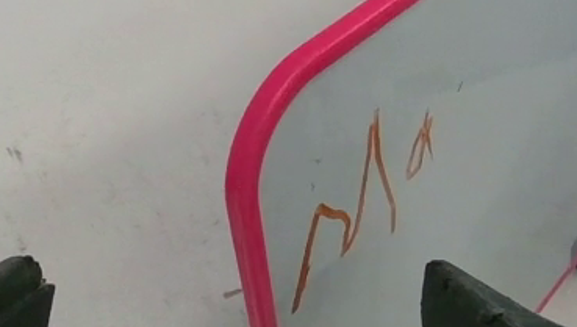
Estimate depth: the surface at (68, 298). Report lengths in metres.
0.371m
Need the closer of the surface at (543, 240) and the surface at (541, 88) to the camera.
The surface at (541, 88)
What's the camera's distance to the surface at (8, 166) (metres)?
0.397m
